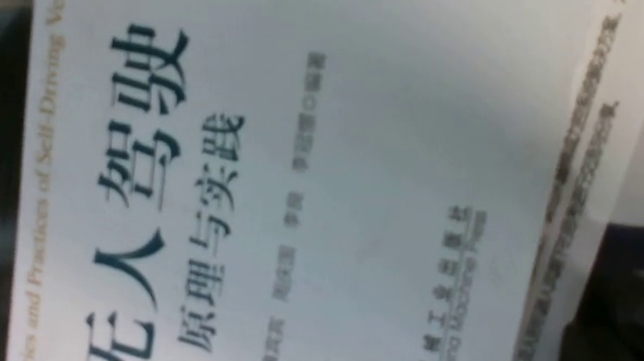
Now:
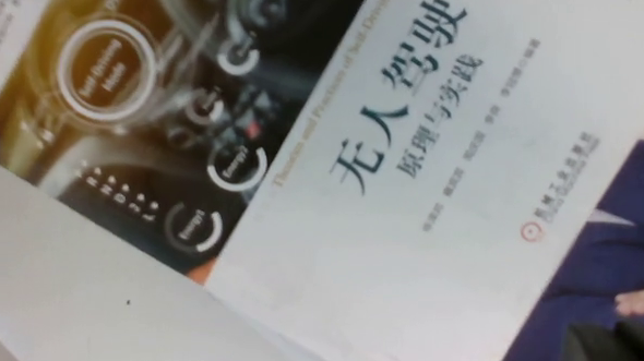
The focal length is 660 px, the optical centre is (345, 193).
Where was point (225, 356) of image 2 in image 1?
out of view
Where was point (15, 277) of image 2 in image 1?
out of view
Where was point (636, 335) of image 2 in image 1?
on the gripper
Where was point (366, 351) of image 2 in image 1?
out of view
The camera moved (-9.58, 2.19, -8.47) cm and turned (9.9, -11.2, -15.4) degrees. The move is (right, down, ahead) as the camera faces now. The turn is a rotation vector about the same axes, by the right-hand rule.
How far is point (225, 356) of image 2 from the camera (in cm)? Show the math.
Same point in image 1: out of view, so can't triangulate
Depth ≈ 31.7 cm
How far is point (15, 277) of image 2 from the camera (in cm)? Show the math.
Same point in image 1: out of view, so can't triangulate
Depth ≈ 38.0 cm
